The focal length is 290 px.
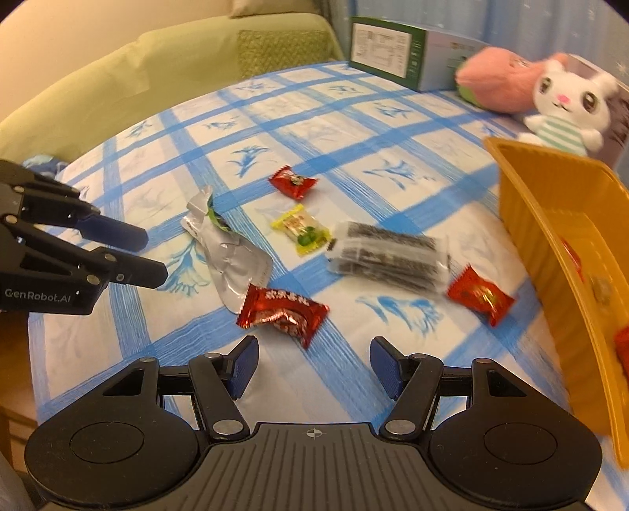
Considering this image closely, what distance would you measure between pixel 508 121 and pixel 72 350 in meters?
0.68

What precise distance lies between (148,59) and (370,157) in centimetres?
126.8

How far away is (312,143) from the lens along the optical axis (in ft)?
1.05

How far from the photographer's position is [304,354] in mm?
175

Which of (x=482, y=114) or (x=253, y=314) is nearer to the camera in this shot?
(x=253, y=314)

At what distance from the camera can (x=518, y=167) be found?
215mm

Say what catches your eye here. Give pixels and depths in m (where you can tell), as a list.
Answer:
- yellow candy [301, 230]: 0.221 m
- red candy [283, 313]: 0.175 m
- dark clear packet [387, 258]
- silver pouch [226, 256]: 0.202 m
- orange tray [550, 220]

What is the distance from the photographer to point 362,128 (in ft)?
1.12

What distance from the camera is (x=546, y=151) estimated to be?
0.20 metres

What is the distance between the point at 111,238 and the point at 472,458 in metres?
0.23

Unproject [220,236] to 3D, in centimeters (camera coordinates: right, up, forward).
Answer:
(-6.6, 2.6, 20.4)

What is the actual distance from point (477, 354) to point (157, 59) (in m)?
1.46

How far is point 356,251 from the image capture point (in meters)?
0.19

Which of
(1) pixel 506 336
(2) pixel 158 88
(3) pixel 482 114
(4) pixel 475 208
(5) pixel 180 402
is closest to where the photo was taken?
(5) pixel 180 402

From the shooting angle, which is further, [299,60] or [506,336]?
[299,60]

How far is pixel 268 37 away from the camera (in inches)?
37.33

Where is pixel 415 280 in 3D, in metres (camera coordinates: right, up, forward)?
(0.069, -0.006, 0.190)

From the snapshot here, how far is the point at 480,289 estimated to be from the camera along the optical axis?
0.18 metres
